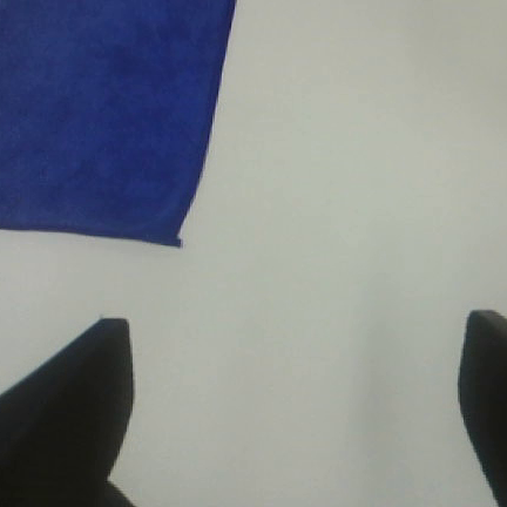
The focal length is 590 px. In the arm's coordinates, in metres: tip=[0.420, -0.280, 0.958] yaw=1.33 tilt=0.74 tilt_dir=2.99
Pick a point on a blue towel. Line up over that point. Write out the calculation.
Blue towel: pixel (69, 58)
Spot straight below the gripper: (311, 402)
Error right in the image ≈ -0.147 m
Error up in the image ≈ 0.204 m
Image right, in the arm's axes = (cos(yaw), sin(yaw)) = (cos(1.33), sin(1.33)) = (0.238, 0.971)
Image up, in the arm's axes = (-sin(yaw), cos(yaw)) = (-0.971, 0.238)
Move = error right × image right + error up × image up = -0.147 × (0.238, 0.971) + 0.204 × (-0.971, 0.238) = (-0.233, -0.094) m
Target = tip + move = (0.420, -0.280) + (-0.233, -0.094) = (0.187, -0.374) m
Distance to move = √((-0.233)² + (-0.094)²) = 0.251 m
Lined up already (within 0.02 m)? 0.251 ≥ 0.02, so no
